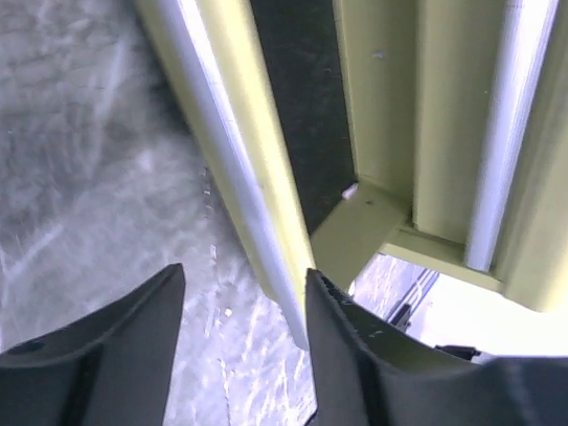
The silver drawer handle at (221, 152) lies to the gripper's left.
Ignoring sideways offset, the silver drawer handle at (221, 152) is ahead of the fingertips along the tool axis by 4.8 cm.
